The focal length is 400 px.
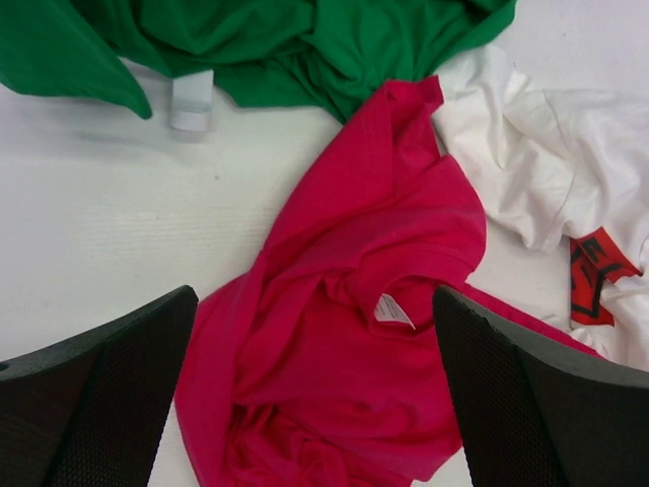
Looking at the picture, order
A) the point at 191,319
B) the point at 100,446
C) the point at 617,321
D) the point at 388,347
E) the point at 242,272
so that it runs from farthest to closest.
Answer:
the point at 617,321 → the point at 242,272 → the point at 388,347 → the point at 191,319 → the point at 100,446

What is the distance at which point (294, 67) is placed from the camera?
325mm

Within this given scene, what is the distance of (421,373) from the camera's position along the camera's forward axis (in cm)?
29.2

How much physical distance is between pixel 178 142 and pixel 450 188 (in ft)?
0.753

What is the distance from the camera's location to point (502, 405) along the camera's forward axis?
92 mm

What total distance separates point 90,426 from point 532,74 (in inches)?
18.21

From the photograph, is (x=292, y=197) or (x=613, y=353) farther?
(x=613, y=353)

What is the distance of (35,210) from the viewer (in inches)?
11.53

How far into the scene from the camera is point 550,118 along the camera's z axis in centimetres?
34.4

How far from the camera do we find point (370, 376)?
10.68 inches

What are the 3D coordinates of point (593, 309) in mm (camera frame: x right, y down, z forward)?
(250, 60, 372)

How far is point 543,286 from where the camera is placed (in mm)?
380

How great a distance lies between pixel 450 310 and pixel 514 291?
0.280 metres

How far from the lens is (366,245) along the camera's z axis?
0.276m

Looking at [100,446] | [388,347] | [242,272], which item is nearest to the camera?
[100,446]

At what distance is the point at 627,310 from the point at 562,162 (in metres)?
0.147

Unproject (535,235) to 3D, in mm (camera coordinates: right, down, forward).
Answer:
(182, -9, 348)

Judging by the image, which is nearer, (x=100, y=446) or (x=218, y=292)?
(x=100, y=446)

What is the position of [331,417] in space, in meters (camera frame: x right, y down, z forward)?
(0.000, 0.118, 0.272)

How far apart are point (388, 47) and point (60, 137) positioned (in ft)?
0.890

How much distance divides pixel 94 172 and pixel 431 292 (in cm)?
27.9

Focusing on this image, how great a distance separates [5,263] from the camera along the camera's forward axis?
286 millimetres

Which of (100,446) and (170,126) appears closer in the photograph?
(100,446)
